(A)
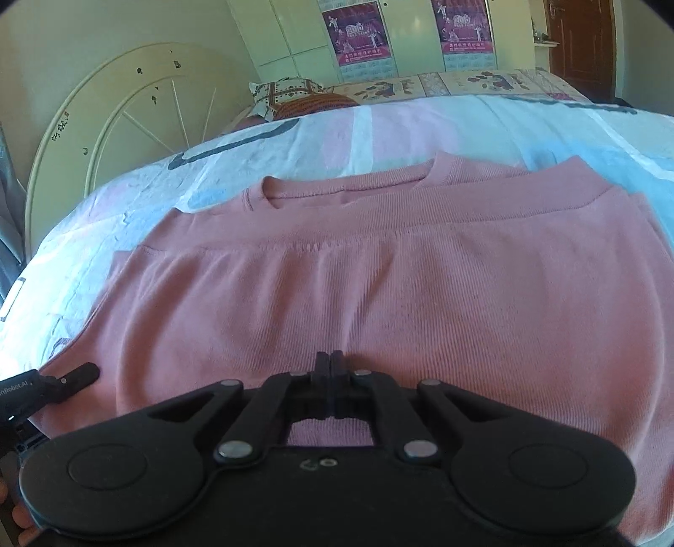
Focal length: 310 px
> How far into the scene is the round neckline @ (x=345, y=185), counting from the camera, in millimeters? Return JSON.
{"value_mm": 264}
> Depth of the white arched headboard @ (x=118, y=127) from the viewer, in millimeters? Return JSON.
{"value_mm": 841}
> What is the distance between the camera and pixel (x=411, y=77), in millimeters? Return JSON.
{"value_mm": 1349}
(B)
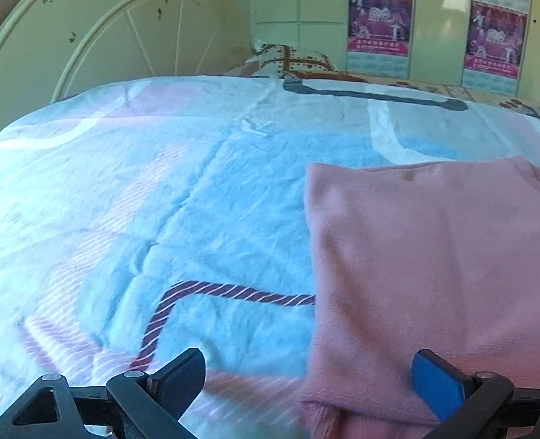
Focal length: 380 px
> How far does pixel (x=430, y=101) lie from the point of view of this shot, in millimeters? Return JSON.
{"value_mm": 436}
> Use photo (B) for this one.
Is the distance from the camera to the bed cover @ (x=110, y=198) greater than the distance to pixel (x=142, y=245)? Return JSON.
{"value": true}
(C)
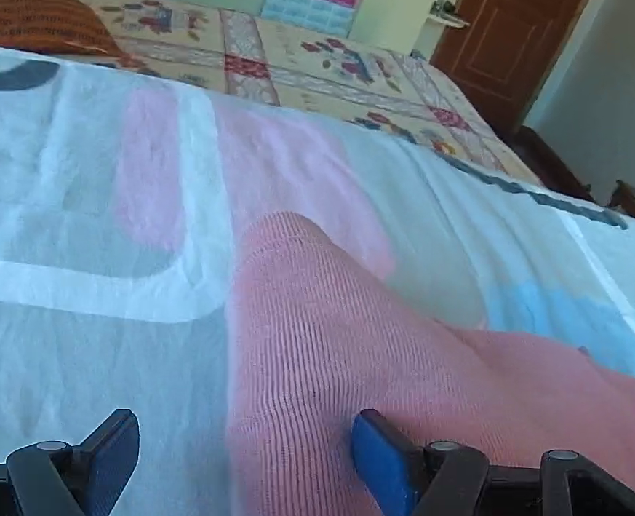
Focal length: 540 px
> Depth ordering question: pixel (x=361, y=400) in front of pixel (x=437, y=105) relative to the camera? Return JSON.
{"value": true}
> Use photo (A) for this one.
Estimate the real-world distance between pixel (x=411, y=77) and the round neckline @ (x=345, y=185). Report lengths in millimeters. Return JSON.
{"value_mm": 1548}
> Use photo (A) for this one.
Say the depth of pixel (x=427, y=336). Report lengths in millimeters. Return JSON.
{"value_mm": 154}
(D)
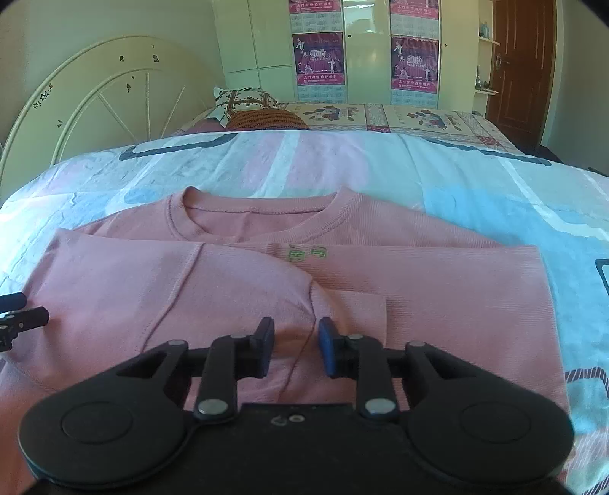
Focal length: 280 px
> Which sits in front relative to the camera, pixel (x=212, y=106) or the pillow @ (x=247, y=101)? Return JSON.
{"value": "pillow @ (x=247, y=101)"}
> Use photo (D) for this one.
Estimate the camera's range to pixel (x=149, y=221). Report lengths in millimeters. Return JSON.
{"value_mm": 273}
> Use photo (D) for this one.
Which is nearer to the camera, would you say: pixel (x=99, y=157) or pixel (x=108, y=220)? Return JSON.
{"value": "pixel (x=108, y=220)"}
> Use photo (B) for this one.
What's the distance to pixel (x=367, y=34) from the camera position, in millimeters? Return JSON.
{"value_mm": 2021}
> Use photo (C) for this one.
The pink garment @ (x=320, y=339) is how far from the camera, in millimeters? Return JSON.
{"value_mm": 163}
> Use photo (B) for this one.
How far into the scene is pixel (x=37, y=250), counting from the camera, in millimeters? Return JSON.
{"value_mm": 222}
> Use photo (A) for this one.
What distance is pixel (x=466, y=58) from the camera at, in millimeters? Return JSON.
{"value_mm": 1566}
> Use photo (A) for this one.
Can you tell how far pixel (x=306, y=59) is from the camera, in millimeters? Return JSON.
{"value_mm": 1759}
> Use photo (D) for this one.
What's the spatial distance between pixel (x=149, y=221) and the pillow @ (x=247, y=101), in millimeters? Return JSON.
{"value_mm": 1328}
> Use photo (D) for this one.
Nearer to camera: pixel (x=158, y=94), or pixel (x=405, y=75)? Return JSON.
{"value": "pixel (x=158, y=94)"}
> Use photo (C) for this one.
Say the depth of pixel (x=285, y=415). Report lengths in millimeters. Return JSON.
{"value_mm": 144}
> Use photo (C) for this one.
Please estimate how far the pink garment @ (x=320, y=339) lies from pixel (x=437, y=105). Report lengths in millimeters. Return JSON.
{"value_mm": 1489}
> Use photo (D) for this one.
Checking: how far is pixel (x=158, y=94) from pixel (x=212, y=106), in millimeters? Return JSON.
{"value_mm": 588}
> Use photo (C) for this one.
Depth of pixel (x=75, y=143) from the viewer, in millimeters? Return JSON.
{"value_mm": 270}
